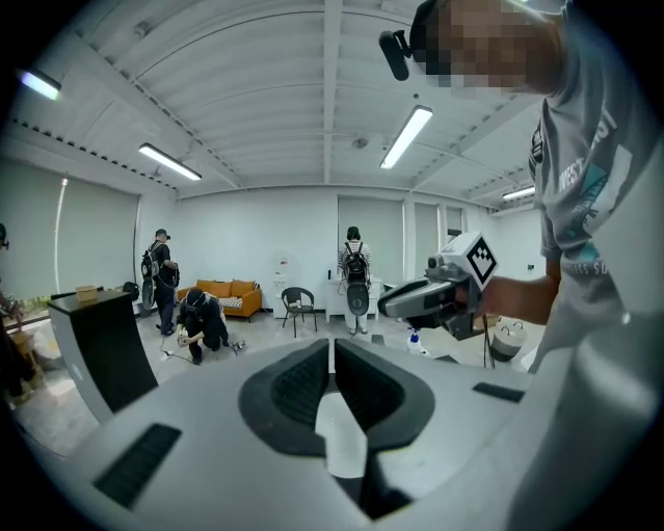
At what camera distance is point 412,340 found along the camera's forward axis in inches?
20.56

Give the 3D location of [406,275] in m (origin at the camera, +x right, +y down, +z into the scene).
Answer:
(1.682, 0.237, 3.315)

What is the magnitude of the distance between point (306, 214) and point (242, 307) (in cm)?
213.8

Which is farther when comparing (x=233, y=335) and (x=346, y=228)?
(x=346, y=228)

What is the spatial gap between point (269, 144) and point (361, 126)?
51.76 inches

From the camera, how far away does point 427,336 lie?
2.060 metres

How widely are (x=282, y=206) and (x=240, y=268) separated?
158.1 centimetres

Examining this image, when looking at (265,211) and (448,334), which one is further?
(265,211)

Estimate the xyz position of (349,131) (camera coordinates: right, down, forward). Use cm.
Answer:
(21.2, -160.6, 152.0)

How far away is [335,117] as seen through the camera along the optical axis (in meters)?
1.434

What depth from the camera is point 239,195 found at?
2948mm

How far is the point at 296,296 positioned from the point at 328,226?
153.4 centimetres

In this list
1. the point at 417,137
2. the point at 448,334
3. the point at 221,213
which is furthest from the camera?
the point at 221,213

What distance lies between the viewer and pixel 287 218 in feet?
10.004

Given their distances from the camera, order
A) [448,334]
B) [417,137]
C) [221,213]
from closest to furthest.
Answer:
[417,137] < [448,334] < [221,213]

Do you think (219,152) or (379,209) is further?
(379,209)

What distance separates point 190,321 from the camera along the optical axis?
4.186ft

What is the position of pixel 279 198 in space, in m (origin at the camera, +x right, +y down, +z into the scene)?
(-1.104, -1.388, 3.015)

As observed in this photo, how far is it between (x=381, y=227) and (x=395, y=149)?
1.871 metres

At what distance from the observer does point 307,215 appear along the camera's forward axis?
3074mm

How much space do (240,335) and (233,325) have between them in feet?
1.303

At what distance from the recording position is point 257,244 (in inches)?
119.41

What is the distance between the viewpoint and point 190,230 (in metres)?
2.895
